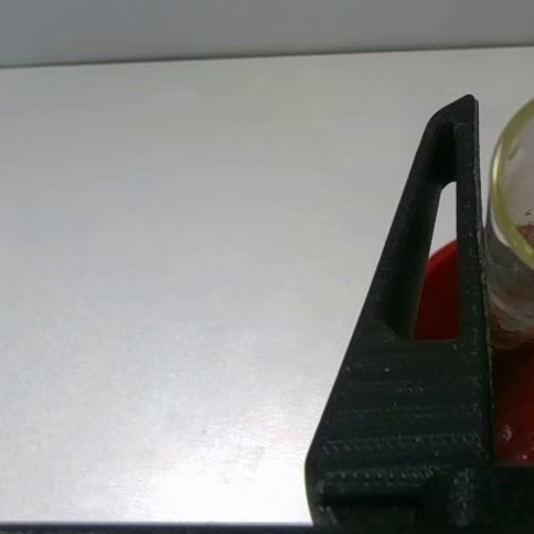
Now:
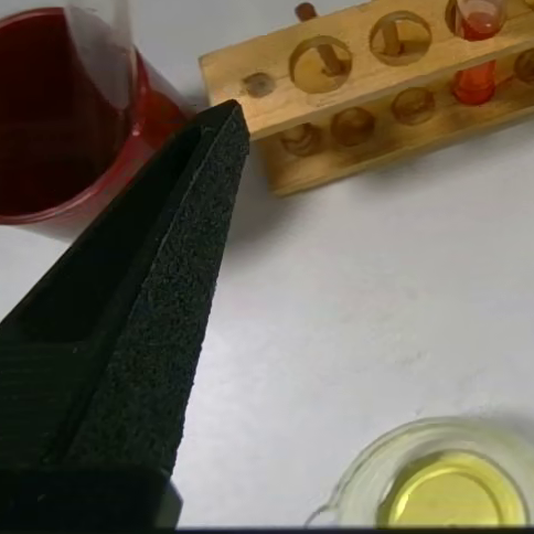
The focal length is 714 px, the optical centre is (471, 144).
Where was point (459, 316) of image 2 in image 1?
out of view
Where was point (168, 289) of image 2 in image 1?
on the gripper
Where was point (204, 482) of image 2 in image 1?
out of view
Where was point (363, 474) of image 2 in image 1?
out of view
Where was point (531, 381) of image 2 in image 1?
out of view
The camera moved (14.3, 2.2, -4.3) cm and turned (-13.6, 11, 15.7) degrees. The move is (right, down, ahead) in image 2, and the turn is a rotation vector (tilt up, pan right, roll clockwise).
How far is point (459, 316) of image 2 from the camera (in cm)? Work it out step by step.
In image 1: out of view, so can't triangulate
Estimated depth: about 31.5 cm
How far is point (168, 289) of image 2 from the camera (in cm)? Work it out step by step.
In image 1: it moves with the camera, so can't triangulate
Estimated depth: about 8.8 cm
